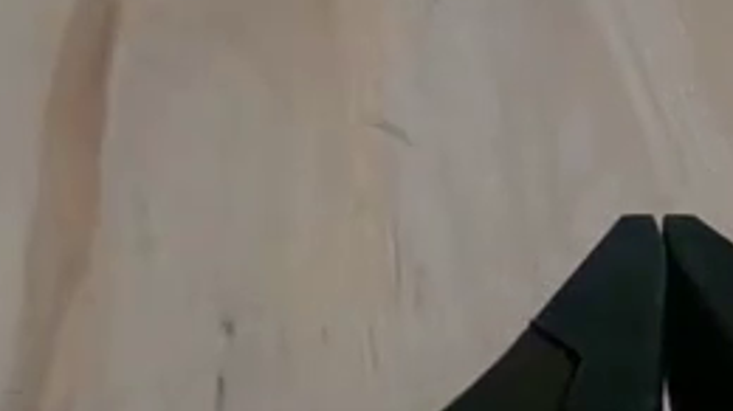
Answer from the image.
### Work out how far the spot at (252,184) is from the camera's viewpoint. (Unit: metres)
0.190 m

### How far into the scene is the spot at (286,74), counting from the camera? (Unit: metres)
0.207 m

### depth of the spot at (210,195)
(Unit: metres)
0.188 m

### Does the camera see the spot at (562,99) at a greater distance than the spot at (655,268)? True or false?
True

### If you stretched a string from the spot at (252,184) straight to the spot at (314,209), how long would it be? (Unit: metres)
0.013 m

